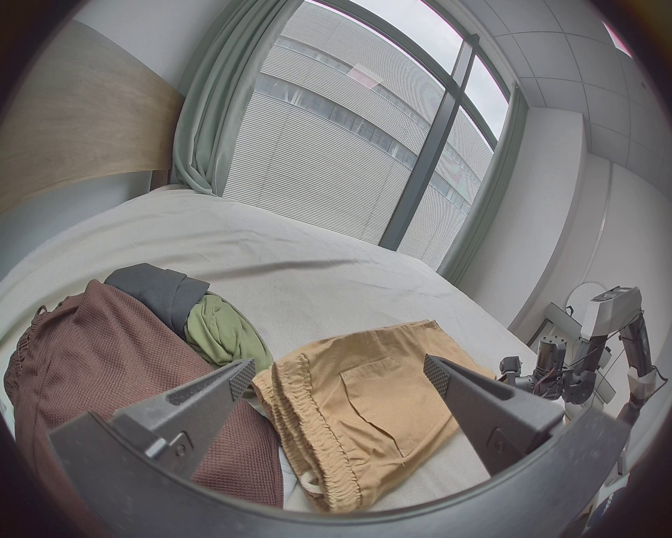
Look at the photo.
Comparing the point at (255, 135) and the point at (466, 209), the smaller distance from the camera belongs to the point at (255, 135).
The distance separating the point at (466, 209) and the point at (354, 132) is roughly one hundred forty centimetres.
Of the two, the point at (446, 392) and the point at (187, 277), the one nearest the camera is the point at (446, 392).
